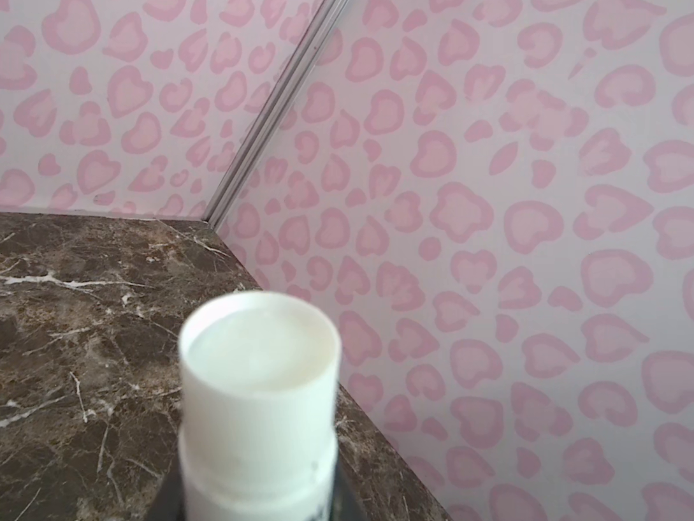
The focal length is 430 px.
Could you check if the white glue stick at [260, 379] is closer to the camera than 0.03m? nope
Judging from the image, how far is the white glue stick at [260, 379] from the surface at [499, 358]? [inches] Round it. 27
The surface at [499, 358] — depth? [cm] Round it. 70
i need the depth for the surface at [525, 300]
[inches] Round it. 27
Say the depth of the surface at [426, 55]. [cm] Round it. 72
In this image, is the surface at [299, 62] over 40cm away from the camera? yep
